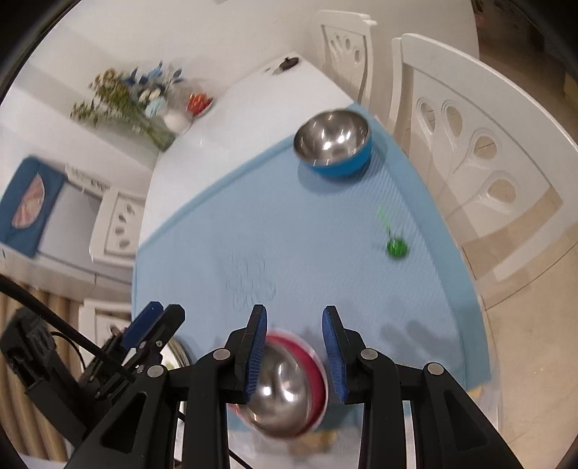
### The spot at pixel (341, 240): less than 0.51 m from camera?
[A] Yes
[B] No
A

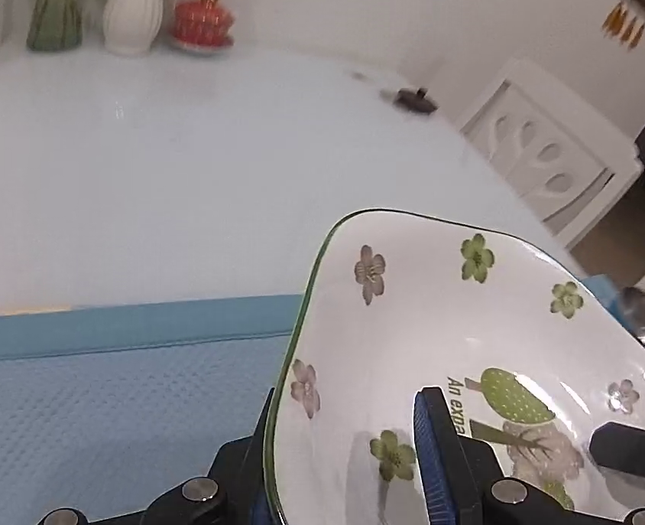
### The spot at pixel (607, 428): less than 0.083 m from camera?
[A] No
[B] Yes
A

